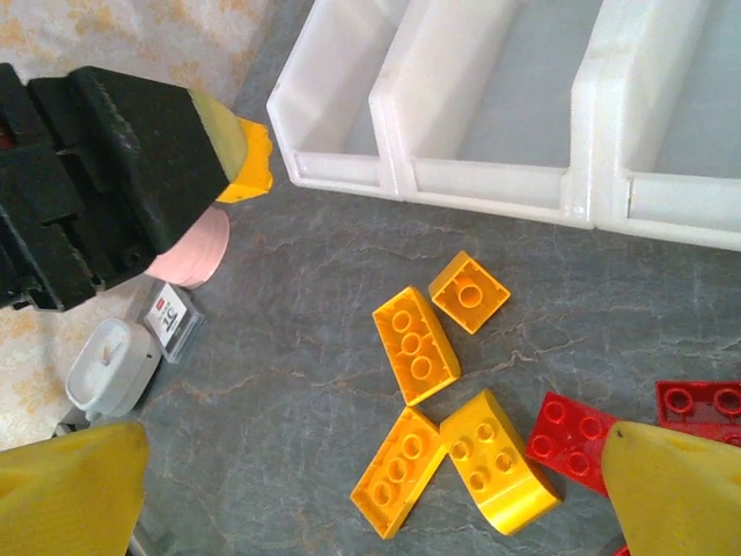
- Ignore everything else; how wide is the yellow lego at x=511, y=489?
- Approx. 1.3 in
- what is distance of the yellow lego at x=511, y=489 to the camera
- Approx. 8.1 in
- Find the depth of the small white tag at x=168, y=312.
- Approx. 18.2 in
